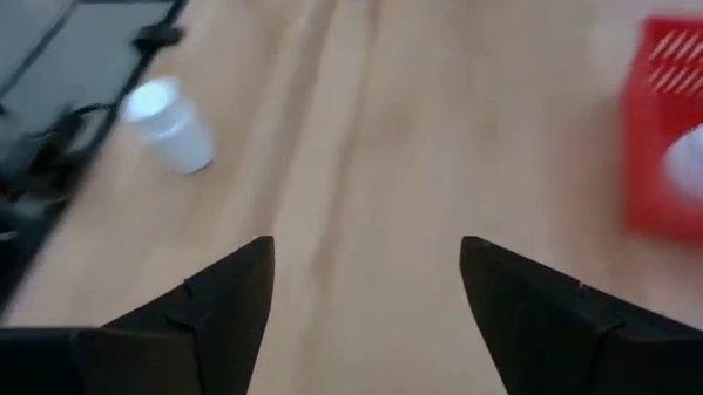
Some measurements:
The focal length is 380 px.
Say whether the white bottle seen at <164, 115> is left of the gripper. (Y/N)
Y
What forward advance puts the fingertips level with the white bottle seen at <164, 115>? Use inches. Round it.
About 7 inches along the axis.
